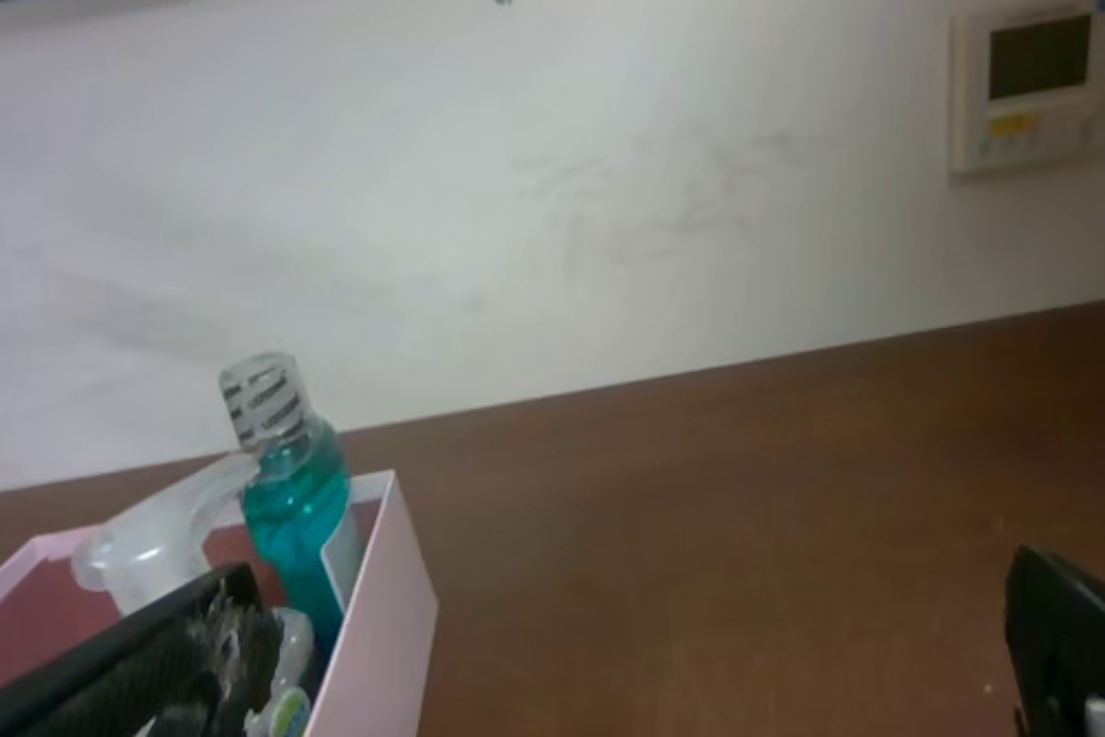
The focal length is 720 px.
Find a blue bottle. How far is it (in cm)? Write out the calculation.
Position in the image: (296, 507)
Edge pixels: (245, 513), (349, 493)
Size in pixels = √((349 − 245)² + (513 − 493)²) = 106 px
Real size ≈ 4.5 cm
Depth = focal length × real size / size in pixels = 720 × 4.5 / 106 = 30.6 cm
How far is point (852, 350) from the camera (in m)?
0.637
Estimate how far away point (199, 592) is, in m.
0.079
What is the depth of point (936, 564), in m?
0.378
